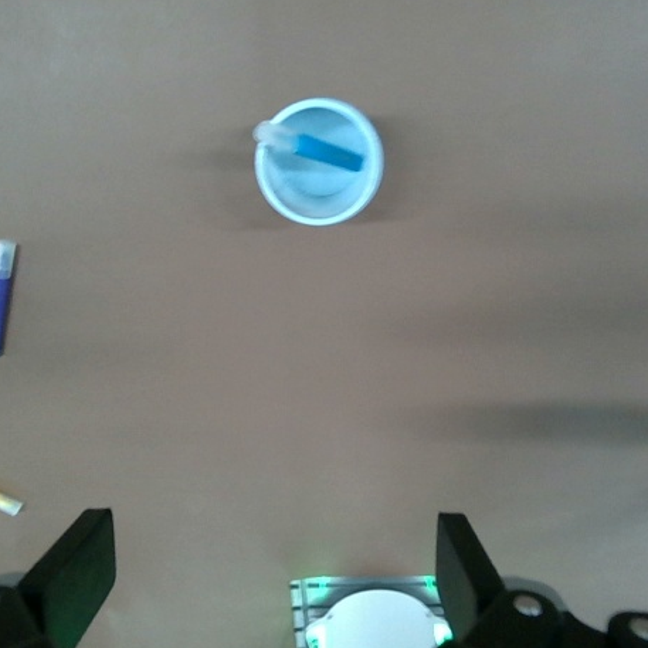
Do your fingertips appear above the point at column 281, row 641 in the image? Yes.
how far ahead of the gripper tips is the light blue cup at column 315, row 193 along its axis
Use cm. About 35.3 cm.
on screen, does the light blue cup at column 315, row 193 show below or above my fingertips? Above.
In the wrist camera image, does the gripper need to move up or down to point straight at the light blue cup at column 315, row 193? Up.
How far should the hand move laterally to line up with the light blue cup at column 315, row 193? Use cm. Right by 1.3 cm.
